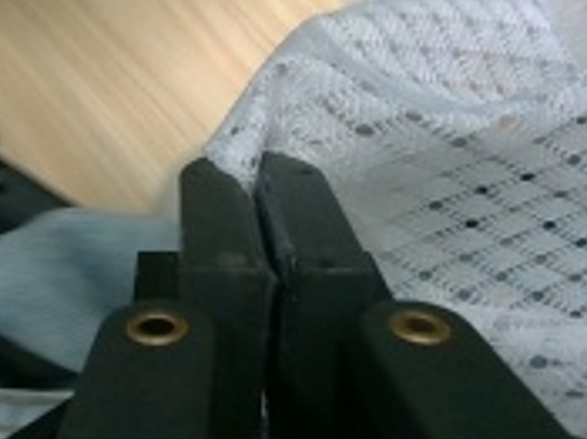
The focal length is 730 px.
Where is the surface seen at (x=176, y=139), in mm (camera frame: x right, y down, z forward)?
(-42, -28, 251)

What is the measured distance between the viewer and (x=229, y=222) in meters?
0.088

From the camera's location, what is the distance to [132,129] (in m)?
0.251

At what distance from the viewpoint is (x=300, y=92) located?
14.2 cm

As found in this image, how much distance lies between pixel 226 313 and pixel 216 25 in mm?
210

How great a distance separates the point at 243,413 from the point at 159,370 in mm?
18

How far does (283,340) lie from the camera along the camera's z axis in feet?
0.266

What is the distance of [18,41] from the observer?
262 mm

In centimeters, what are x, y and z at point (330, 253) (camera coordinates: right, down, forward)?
(0.4, 0.4, 8.2)

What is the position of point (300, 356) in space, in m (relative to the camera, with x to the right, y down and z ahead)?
(0.000, 0.015, 0.080)

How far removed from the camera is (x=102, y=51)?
10.34 inches

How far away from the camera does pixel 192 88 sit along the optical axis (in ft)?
0.852

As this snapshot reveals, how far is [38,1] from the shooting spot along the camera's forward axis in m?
0.269

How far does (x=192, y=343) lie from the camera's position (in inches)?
2.73

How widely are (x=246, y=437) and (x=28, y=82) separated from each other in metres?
0.211
